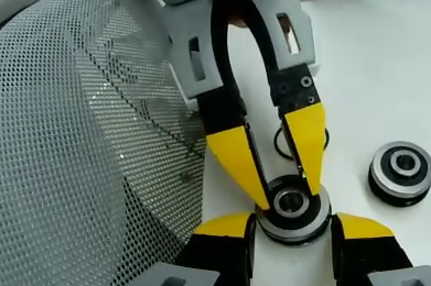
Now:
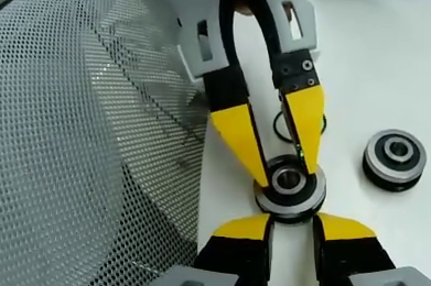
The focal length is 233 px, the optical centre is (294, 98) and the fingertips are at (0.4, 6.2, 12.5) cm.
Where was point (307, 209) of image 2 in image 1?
[312, 232]
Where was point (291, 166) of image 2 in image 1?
[293, 187]
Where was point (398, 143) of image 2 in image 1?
[405, 156]
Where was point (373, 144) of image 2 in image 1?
[378, 158]
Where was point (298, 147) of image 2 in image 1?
[299, 168]
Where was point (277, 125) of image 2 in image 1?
[277, 142]
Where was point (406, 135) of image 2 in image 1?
[412, 147]
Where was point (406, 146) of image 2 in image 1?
[413, 159]
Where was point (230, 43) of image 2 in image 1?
[225, 60]
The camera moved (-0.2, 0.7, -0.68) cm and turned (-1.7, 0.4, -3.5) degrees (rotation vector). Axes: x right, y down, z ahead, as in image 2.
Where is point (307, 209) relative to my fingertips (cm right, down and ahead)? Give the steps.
In image 1: (312, 232)
Lens distortion: too large to triangulate
Estimated depth ≈ 11.5 cm
Right of the camera ≈ 0.7 cm
Down from the camera ≈ 6.0 cm
Offset = (right, down, depth) - fingertips = (0.7, 6.0, 11.5) - (0.4, 6.2, 12.5) = (0.3, -0.2, -1.0) cm
Would closing now pinch that exact spot? yes
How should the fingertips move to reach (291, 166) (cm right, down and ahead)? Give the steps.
In image 1: (293, 187)
Lens distortion: too large to triangulate
Estimated depth ≈ 13.4 cm
Right of the camera ≈ -0.1 cm
Down from the camera ≈ 4.1 cm
Offset = (right, down, depth) - fingertips = (-0.1, 4.1, 13.4) - (0.4, 6.2, 12.5) = (-0.5, -2.1, 0.9) cm
Would closing now pinch that exact spot? no
